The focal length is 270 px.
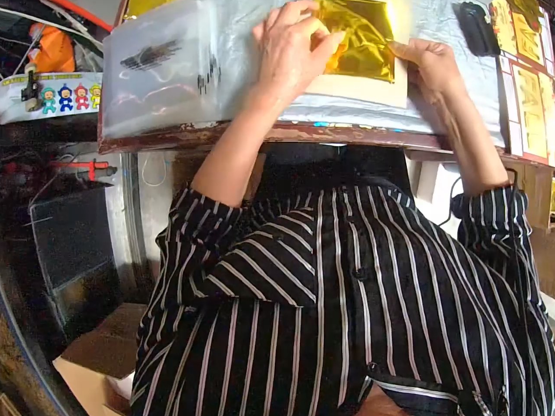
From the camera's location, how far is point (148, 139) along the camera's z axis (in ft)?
1.29

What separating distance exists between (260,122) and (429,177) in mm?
925

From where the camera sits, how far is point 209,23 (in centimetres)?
35.2

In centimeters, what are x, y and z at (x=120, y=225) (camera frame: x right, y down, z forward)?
(-71.2, 7.2, 106.1)

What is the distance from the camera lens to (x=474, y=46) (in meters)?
0.30

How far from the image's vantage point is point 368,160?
1.725 ft

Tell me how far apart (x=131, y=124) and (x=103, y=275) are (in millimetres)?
846

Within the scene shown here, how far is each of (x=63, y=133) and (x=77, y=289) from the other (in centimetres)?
67.4

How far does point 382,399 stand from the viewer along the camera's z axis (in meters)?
0.13

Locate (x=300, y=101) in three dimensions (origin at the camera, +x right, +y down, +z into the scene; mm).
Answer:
(31, -153, 365)

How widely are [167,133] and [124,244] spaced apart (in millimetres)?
921

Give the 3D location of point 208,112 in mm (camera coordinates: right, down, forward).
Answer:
(-105, -143, 378)

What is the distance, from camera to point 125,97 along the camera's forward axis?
0.38 meters

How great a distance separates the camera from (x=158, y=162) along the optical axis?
1.12 meters

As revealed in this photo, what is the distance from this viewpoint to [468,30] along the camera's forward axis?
0.965ft

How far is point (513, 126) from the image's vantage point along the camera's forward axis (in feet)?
0.99
